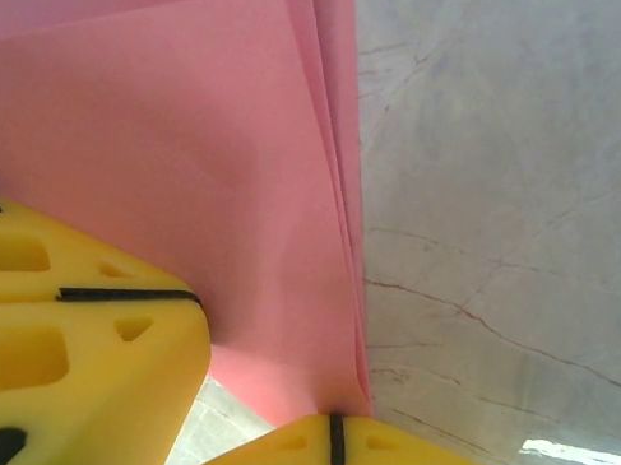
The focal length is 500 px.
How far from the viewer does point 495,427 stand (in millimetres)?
78

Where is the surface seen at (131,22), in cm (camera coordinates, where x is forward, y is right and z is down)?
(6.9, -2.4, -2.8)

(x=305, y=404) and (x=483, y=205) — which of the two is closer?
(x=483, y=205)

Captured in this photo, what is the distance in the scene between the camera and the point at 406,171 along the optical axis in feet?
0.22

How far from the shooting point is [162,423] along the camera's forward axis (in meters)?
0.07

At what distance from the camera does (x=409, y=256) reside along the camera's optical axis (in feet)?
0.23

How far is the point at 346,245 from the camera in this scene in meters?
0.07

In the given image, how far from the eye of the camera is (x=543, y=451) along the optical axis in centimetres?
7.6

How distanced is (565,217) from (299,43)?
3.9 centimetres

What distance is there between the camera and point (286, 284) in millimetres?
79

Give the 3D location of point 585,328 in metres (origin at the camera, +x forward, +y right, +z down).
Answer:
(0.066, 0.037, 0.013)

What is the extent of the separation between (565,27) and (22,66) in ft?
0.24

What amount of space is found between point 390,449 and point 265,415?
29 millimetres

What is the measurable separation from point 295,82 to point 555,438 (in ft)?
0.22

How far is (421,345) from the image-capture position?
0.08 meters

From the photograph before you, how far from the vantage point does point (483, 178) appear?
0.205ft

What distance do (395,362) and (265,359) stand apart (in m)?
0.02

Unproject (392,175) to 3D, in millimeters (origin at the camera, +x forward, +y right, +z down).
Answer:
(67, 11, -8)

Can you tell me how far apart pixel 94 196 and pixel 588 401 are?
0.08m
